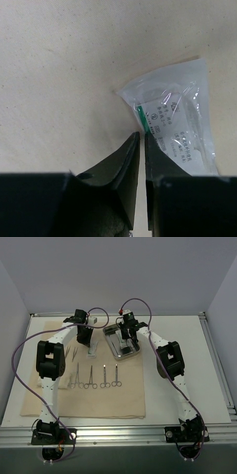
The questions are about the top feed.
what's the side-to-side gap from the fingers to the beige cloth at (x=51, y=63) That's 5.6 cm left.
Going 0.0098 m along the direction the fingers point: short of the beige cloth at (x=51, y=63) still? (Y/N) Y.
